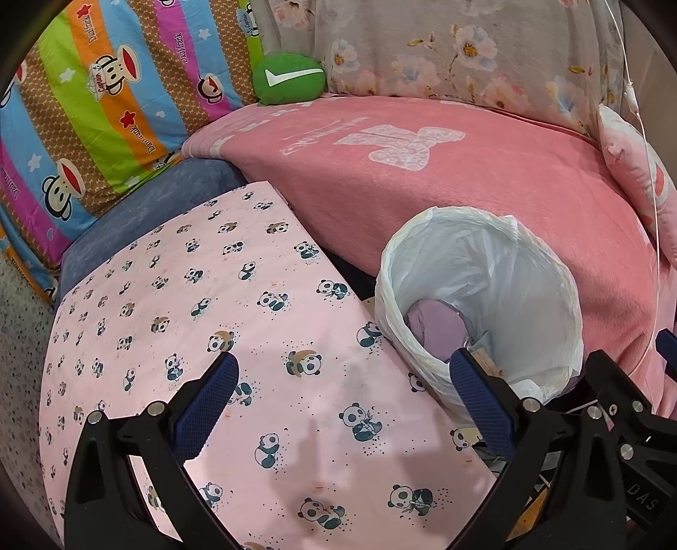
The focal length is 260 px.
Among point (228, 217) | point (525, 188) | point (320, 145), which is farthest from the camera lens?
point (320, 145)

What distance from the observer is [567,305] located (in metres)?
0.226

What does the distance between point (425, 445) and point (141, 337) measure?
364 millimetres

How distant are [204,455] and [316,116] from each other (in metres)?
0.862

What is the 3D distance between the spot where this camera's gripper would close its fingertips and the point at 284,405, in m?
0.124

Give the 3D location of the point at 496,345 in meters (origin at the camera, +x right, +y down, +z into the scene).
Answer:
(0.249, 0.112, 0.364)

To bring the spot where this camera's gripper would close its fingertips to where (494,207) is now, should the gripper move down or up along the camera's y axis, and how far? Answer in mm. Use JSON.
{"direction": "up", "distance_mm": 130}

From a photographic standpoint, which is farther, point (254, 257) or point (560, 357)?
point (254, 257)

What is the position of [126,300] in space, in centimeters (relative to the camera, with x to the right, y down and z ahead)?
(-36.7, 3.8, 32.4)

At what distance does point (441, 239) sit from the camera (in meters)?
0.330

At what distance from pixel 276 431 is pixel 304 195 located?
468 millimetres

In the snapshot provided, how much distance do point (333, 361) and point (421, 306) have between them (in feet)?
0.751

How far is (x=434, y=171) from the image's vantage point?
376 millimetres

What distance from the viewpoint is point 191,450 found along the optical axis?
0.061 metres

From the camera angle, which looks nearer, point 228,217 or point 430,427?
point 430,427

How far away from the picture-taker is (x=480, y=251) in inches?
13.13

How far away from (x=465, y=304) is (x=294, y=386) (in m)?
0.319

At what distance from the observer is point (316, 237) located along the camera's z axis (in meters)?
0.608

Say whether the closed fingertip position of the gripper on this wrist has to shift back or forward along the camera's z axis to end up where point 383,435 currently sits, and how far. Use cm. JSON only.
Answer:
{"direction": "forward", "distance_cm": 5.2}

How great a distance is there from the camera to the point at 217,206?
474 mm

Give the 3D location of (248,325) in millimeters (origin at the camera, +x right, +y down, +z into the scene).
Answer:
(-106, 53, 272)

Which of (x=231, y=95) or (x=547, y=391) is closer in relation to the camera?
(x=547, y=391)

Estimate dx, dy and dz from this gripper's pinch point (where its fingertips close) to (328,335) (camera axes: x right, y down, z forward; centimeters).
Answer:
(-1.5, 2.3, 12.3)

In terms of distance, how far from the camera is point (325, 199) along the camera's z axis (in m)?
0.499

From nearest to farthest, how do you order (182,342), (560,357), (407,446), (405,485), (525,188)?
(405,485), (407,446), (560,357), (182,342), (525,188)

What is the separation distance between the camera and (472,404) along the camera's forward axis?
8.3cm

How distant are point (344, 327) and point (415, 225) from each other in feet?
0.450
